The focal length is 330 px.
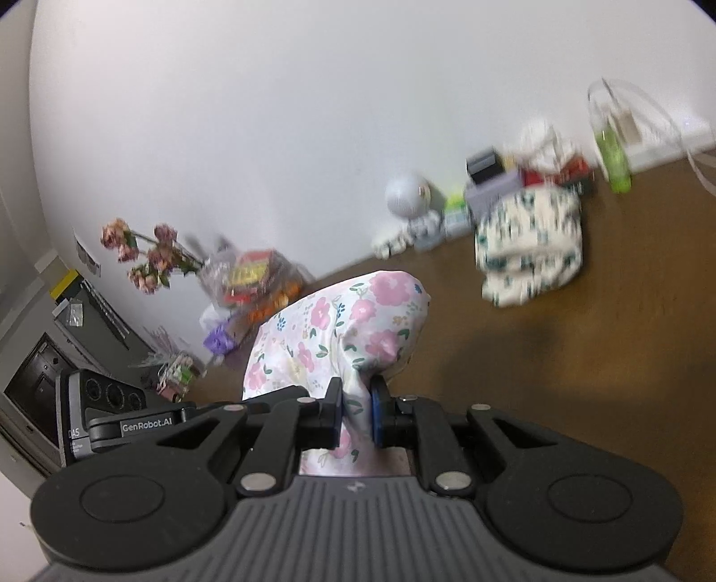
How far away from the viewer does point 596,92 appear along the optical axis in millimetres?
328

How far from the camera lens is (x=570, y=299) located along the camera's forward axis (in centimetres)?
29.7

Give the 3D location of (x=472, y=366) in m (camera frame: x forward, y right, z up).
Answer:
(0.331, 0.117, -0.064)

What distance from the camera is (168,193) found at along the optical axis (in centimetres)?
96.4

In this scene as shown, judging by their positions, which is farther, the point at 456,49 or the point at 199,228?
the point at 199,228

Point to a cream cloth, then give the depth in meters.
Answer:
[533,251], 0.307 meters

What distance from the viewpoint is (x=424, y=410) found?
0.296 ft

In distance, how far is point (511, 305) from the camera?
1.165 ft

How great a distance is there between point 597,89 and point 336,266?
71.6 cm

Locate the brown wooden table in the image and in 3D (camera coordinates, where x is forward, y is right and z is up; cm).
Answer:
[582,358], at (24.3, 19.5, -4.6)

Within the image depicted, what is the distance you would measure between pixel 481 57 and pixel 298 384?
1.713 feet

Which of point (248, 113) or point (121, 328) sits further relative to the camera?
point (121, 328)

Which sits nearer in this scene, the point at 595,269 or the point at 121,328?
the point at 595,269

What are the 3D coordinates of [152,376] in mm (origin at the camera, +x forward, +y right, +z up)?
(2607, -1899, -652)

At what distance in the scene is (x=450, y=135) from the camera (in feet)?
1.67

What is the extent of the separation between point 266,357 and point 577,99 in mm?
545

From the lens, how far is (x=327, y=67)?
1.627 feet

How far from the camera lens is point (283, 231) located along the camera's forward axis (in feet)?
2.83

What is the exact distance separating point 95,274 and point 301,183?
2.56 m
